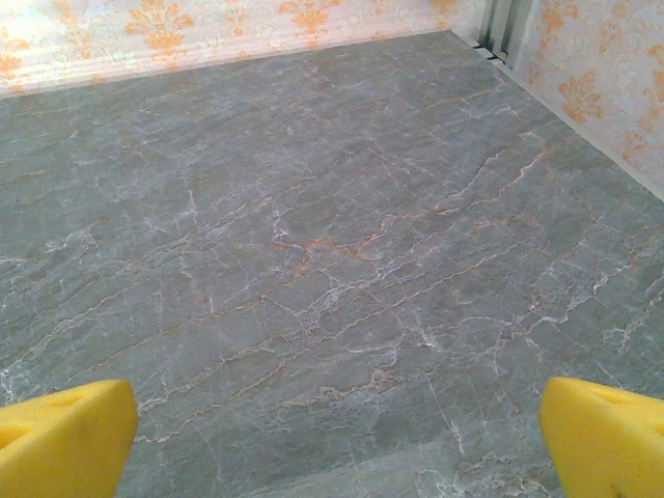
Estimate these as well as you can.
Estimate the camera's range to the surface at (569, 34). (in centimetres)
~37.0 cm
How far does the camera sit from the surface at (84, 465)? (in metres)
~0.077 m
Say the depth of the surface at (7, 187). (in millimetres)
~274 mm
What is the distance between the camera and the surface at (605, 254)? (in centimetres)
~21.2 cm
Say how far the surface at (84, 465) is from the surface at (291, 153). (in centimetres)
~23.6 cm
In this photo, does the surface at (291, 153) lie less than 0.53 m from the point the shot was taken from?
yes
